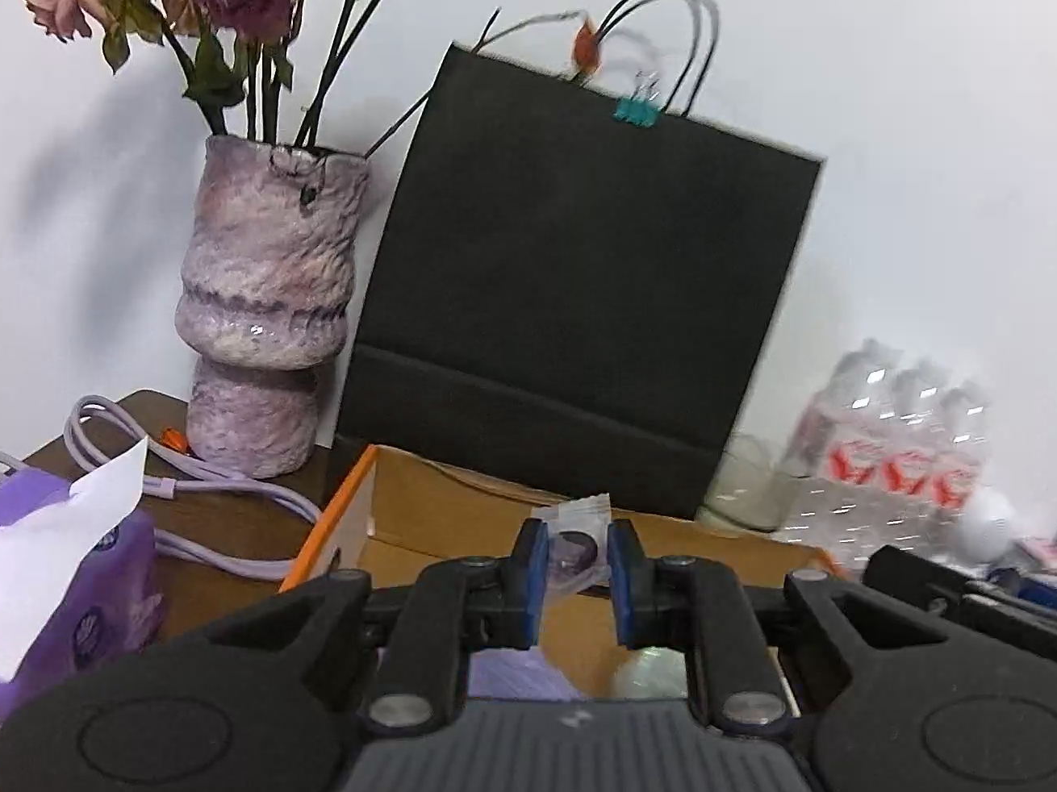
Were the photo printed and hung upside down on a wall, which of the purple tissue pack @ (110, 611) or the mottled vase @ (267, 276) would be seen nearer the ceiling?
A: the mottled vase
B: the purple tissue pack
B
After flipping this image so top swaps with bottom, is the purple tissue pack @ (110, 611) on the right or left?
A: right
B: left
B
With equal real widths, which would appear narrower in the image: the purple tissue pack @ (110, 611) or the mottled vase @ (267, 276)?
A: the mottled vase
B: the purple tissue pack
A
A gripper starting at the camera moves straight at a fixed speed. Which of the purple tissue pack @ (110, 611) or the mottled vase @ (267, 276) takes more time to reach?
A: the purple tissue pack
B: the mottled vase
B
